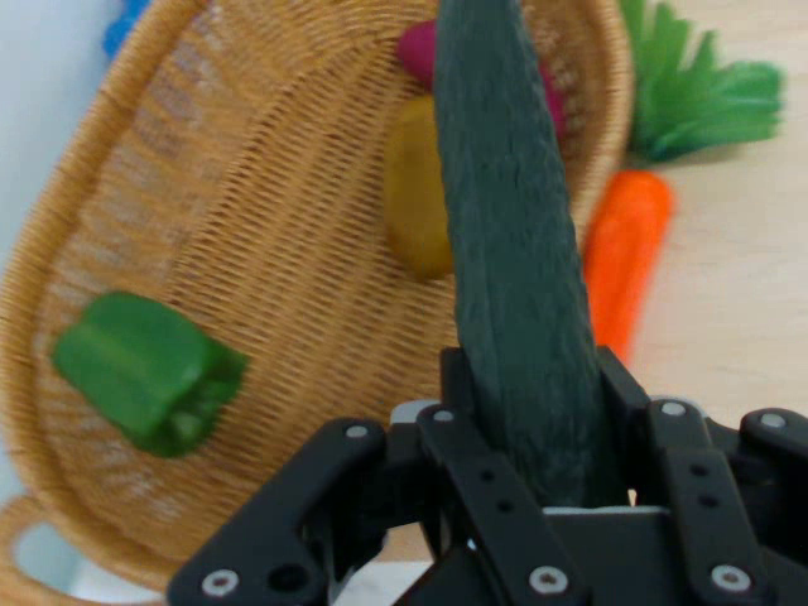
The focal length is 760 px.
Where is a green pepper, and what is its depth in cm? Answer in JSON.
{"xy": [144, 369], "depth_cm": 35.7}
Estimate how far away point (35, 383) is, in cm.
38.7
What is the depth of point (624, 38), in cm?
34.7
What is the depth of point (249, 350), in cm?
41.6
